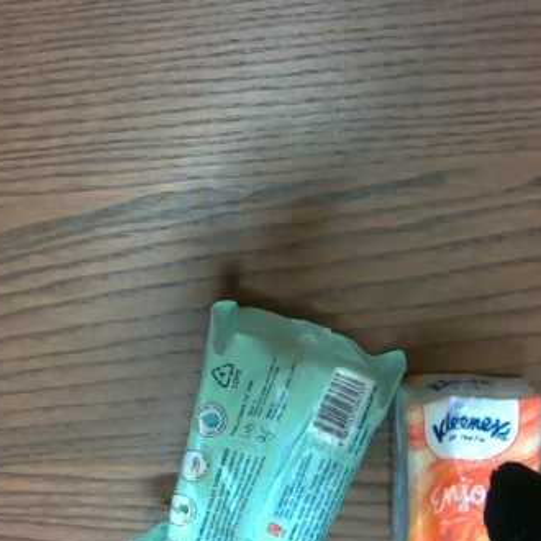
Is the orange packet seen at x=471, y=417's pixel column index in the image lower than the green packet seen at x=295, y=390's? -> No
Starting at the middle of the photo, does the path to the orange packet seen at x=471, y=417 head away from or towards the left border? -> Away from
